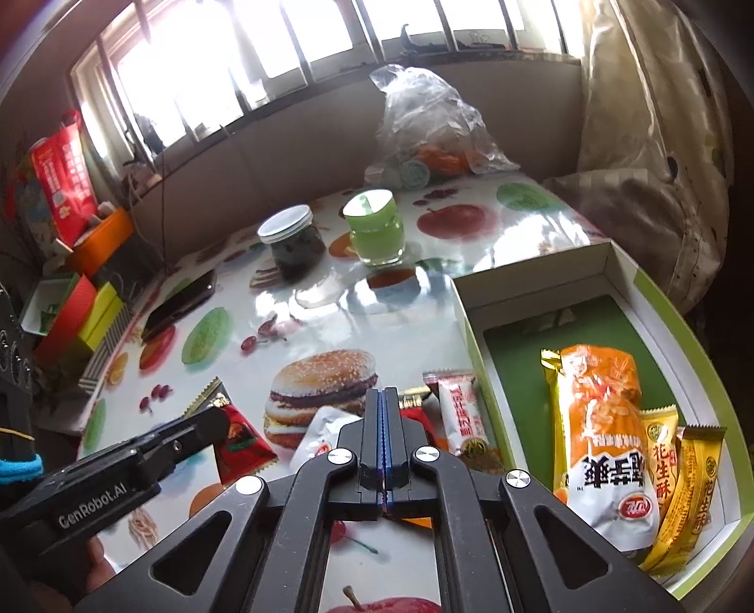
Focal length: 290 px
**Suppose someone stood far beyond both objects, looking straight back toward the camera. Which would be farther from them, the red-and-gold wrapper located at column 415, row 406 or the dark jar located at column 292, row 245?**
The red-and-gold wrapper.

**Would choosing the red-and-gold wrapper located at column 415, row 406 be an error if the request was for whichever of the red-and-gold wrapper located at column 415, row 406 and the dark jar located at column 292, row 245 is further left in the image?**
Yes.

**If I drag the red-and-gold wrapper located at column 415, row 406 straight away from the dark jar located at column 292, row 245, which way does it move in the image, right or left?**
Right.

